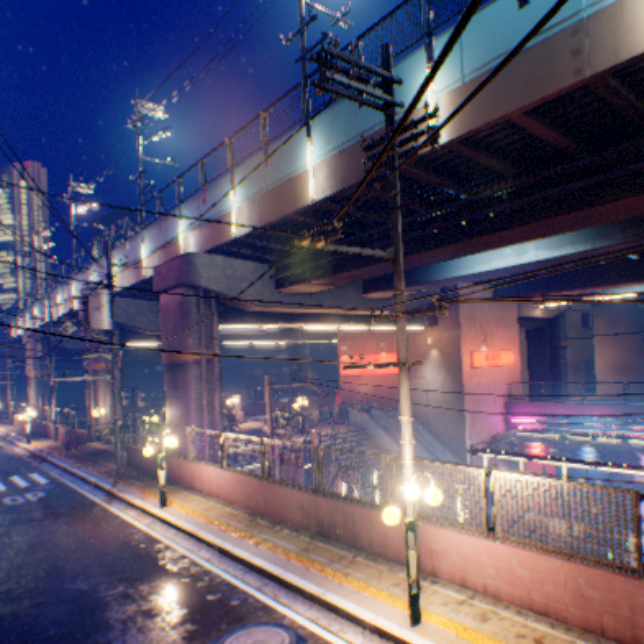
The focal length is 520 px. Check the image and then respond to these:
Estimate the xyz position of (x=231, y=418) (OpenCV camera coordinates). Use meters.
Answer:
(-4.84, 5.37, 28.71)

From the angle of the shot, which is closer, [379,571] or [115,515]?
[379,571]

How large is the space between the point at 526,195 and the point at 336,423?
77.8 ft

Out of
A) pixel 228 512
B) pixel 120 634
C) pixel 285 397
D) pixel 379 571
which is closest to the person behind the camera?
pixel 120 634

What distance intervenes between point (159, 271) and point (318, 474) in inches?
617

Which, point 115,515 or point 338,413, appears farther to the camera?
point 338,413

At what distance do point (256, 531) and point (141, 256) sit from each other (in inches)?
787

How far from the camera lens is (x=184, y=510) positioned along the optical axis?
625 inches

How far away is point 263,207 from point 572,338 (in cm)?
4524

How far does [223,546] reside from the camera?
485 inches

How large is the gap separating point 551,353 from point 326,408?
19.6 metres

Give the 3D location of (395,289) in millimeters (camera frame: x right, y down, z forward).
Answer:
(1382, -572, 9609)

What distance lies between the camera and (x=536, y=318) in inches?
1585

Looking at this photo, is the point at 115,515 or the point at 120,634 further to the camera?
the point at 115,515

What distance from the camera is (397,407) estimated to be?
36604 millimetres

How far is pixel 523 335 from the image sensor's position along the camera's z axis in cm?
4193

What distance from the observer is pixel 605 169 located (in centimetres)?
1293

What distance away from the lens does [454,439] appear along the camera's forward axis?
32.5m

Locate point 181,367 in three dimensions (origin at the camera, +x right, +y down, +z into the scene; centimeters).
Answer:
(-614, 210, 2346)

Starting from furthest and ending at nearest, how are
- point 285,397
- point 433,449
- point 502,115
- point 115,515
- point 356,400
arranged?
point 285,397, point 356,400, point 433,449, point 115,515, point 502,115

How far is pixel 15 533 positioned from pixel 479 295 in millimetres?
27830

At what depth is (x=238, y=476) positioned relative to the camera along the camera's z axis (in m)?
15.8

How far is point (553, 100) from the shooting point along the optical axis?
37.5ft
